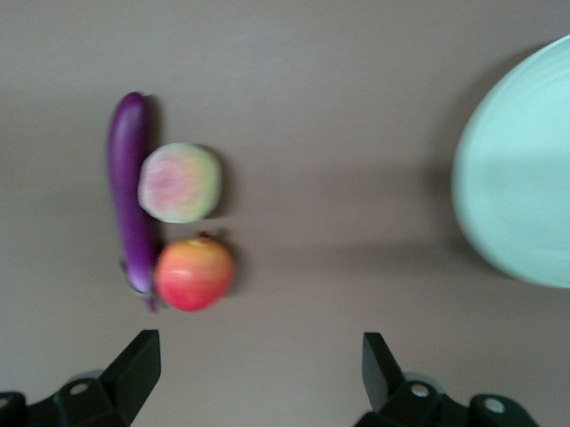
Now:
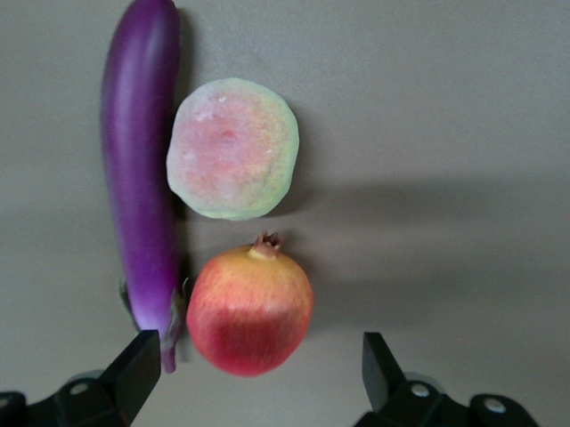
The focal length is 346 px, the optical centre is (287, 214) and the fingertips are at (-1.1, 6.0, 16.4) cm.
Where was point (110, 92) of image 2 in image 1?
[110, 151]
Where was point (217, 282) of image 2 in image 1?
[170, 258]
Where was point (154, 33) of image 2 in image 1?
[134, 117]
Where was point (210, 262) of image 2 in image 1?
[168, 247]
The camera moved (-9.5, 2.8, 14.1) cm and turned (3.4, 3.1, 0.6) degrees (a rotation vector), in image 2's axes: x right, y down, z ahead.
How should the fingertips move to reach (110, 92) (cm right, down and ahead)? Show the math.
Same point in image 1: (110, 151)
Lens distortion: small
With the camera's turn undone = (110, 151) rotated by (-3.4, -3.1, -0.6) degrees = (87, 172)
Parallax in y = 172 - 92 = 80 px
Pixels from centre = 172 - 214 = -42 px
Depth = (focal length · move down - pixels from centre · move ahead) / parallax = (346 · 2.8 - (-42) · 14.1) / 80 = (968.8 - (-592.2)) / 80 = 1561 / 80 = 19.5 cm
Right of the camera ≈ -10.1 cm
Down from the camera ≈ -7.0 cm
Offset = (right, down, depth) - fingertips = (-10.1, -7.0, 19.5) - (-1.1, 6.0, 16.4) = (-9.0, -13.0, 3.1) cm
Would closing now pinch that exact spot? no
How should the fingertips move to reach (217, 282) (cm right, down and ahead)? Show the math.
Same point in image 1: (170, 258)
Lens distortion: small
With the camera's turn undone = (170, 258) rotated by (-3.4, -3.1, -0.6) degrees = (148, 282)
Parallax in x = 148 - 217 = -69 px
Pixels from centre = 148 - 287 = -139 px
Depth = (focal length · move right - pixels from centre · move ahead) / parallax = (346 · (-9.5) - (-139) · 14.1) / (-69) = (-3287 - (-1959.9)) / (-69) = -1327.1 / (-69) = 19.2 cm
Right of the camera = (x - centre x) · depth / focal length = (217 - 287) · 19.2 / 346 = -3.9 cm
Down from the camera = (y - centre y) · depth / focal length = (282 - 214) · 19.2 / 346 = 3.8 cm
Offset = (right, down, depth) - fingertips = (-3.9, 3.8, 19.2) - (-1.1, 6.0, 16.4) = (-2.8, -2.2, 2.8) cm
Would closing now pinch that exact spot? no
